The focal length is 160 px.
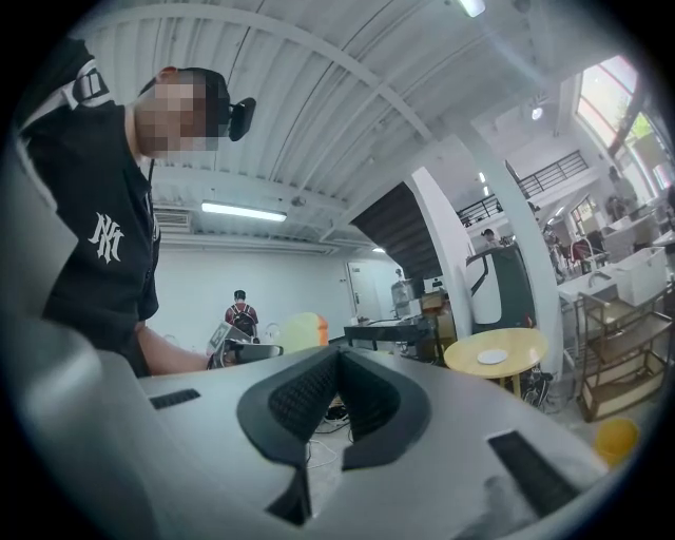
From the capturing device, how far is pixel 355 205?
7.861 ft

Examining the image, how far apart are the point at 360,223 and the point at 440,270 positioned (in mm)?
1696

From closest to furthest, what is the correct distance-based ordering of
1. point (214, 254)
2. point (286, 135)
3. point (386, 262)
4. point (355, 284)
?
point (286, 135) → point (214, 254) → point (355, 284) → point (386, 262)

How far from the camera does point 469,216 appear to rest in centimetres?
516.0

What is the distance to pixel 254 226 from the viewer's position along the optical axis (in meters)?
2.83

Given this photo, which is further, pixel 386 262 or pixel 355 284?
pixel 386 262

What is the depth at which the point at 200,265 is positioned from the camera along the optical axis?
2.48 m

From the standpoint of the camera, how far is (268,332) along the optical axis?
2694 mm

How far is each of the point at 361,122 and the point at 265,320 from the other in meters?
3.41

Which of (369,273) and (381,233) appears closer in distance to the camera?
(381,233)

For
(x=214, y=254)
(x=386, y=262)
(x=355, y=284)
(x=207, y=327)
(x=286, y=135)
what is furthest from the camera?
(x=386, y=262)

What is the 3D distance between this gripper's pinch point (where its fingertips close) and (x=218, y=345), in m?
0.28

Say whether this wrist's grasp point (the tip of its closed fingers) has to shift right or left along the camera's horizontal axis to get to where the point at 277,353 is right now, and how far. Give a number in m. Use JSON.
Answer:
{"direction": "left", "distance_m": 0.094}

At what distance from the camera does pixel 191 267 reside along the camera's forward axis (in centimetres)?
236.0

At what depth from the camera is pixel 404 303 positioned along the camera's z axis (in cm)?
280.6

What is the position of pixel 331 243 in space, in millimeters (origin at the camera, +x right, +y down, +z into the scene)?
(-119, -598, 3586)

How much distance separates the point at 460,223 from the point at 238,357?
469.8 cm

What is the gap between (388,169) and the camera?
1843 millimetres

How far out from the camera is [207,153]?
120.7cm

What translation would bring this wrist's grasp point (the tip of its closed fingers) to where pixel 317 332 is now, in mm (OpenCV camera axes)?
(-23, 49, 136)

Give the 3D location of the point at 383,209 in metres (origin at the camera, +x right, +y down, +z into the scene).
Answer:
(0.822, -1.061, 2.650)

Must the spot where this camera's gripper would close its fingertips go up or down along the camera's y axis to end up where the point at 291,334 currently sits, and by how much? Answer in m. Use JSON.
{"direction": "down", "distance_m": 0.063}

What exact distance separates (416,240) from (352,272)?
2022mm

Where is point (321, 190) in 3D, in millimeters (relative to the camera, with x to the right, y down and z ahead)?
(-241, -1209, 2276)

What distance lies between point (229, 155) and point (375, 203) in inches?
88.89

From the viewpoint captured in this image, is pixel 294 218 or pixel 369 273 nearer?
pixel 294 218

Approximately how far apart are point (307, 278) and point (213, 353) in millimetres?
3464
